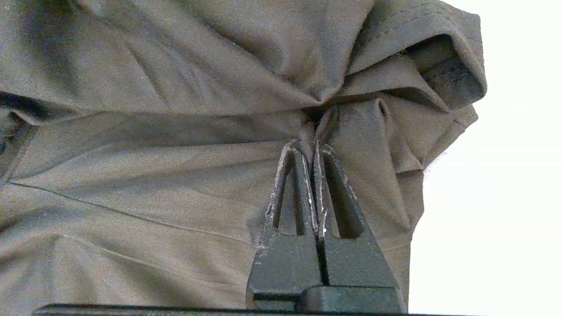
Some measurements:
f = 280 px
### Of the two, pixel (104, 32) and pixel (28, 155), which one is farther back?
Pixel (28, 155) is further away.

